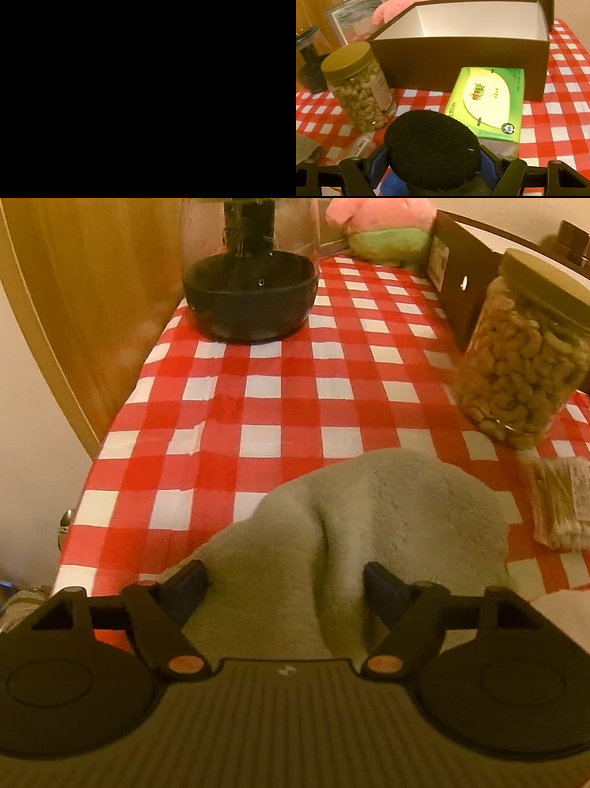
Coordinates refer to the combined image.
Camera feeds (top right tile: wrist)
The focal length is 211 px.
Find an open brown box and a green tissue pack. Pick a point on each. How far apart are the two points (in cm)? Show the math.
Open brown box: at (461, 50), depth ≈ 32.9 cm
Green tissue pack: at (486, 103), depth ≈ 24.7 cm
Difference in the image plane ≈ 8.5 cm
Depth difference = 32.9 − 24.7 = 8.2 cm
Straight-line distance = √(difference in the image plane² + depth difference²) = √(8.5² + 8.2²) = 11.8 cm
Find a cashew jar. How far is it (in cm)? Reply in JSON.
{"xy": [361, 86], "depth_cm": 32.5}
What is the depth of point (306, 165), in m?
0.08
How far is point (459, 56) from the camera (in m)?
0.34
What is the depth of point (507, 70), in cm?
28.9
